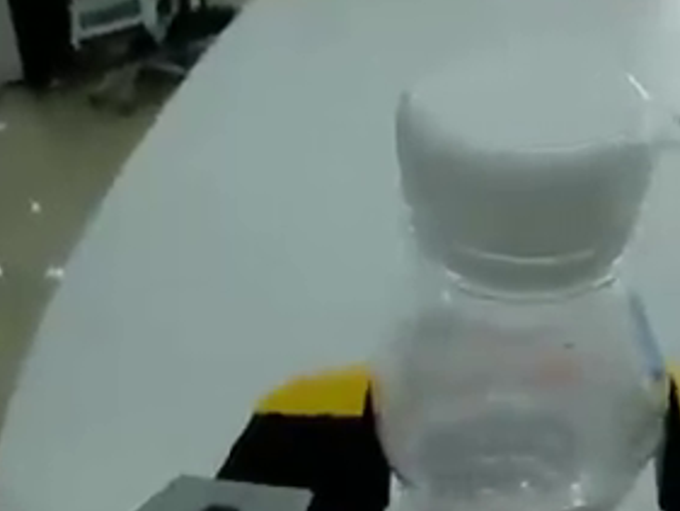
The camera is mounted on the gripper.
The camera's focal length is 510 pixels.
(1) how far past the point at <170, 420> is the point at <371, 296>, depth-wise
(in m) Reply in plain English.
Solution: The point at <371, 296> sits 0.046 m further back.
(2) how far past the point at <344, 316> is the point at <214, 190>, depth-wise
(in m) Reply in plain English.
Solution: The point at <214, 190> sits 0.103 m further back.
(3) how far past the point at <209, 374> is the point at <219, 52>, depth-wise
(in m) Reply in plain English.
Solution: The point at <219, 52> sits 0.366 m further back.
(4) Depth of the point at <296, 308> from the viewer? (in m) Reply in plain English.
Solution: About 0.284 m.
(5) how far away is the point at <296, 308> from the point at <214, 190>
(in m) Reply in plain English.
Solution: Around 0.140 m, point to point.
